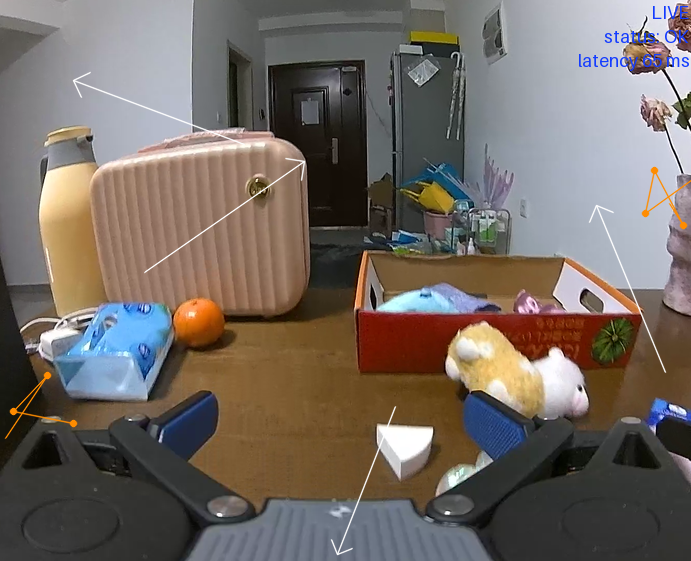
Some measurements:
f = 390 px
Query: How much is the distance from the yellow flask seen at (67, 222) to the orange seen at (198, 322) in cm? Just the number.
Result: 28.8
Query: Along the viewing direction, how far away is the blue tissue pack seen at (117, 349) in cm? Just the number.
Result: 32.0
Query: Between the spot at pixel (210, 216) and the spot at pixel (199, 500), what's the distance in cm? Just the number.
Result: 43.7
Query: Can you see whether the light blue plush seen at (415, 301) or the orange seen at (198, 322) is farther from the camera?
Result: orange
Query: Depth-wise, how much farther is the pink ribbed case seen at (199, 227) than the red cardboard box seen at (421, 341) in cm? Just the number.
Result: 9.5
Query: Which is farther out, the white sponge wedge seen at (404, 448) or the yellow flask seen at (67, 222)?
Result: yellow flask
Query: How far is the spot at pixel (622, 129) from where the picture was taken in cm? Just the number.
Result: 91.4
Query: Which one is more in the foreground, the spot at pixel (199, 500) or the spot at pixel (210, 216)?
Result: spot at pixel (199, 500)
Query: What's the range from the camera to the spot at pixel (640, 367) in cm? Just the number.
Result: 35.4
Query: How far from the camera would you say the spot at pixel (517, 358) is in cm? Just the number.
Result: 28.6
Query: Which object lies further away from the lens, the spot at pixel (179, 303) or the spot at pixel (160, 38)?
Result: spot at pixel (160, 38)
